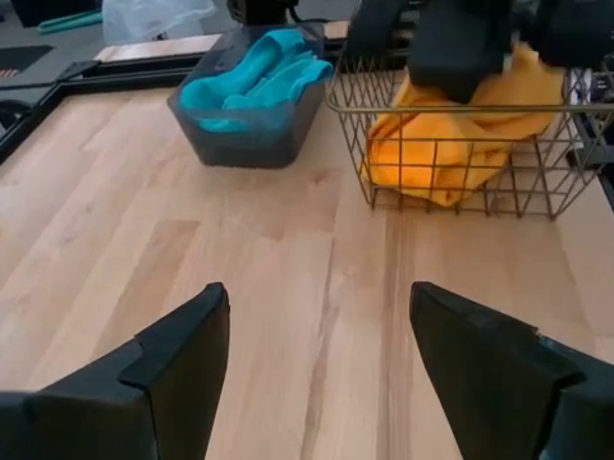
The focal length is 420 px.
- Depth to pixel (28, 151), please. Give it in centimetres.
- 57.5 cm
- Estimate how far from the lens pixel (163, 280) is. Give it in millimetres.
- 377 mm
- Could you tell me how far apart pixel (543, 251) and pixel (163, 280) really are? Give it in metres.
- 0.327 m
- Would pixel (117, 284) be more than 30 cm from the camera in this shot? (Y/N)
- Y
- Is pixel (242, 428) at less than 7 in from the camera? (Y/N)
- N
